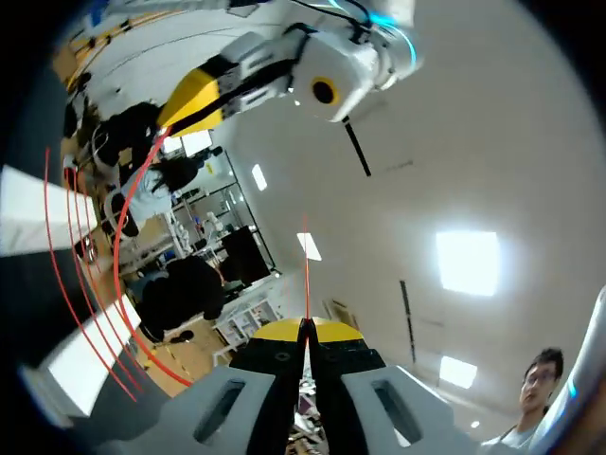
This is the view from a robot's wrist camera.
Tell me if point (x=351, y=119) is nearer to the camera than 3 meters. yep
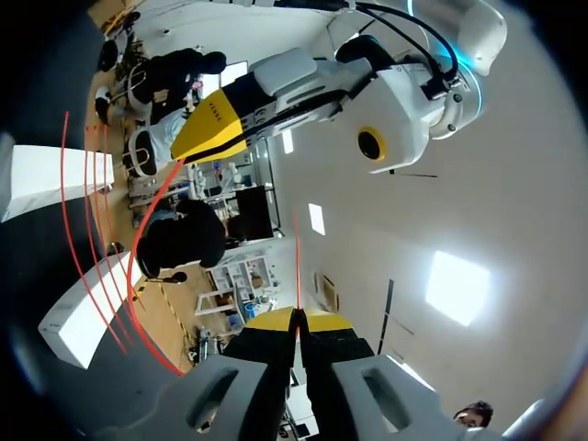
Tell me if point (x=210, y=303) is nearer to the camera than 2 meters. nope
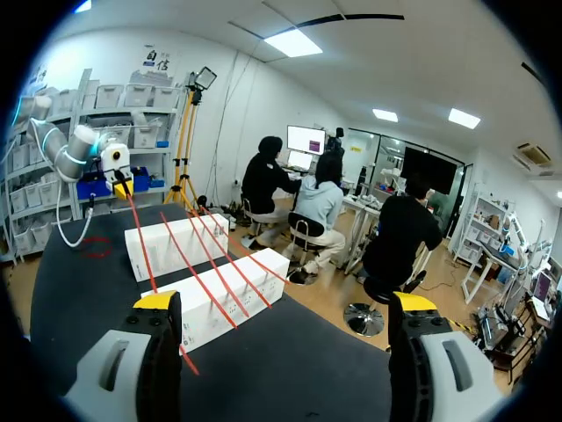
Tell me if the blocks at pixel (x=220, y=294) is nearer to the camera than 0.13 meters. nope
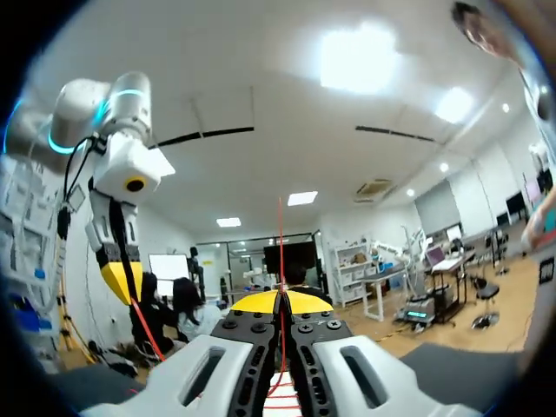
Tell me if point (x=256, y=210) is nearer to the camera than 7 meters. yep
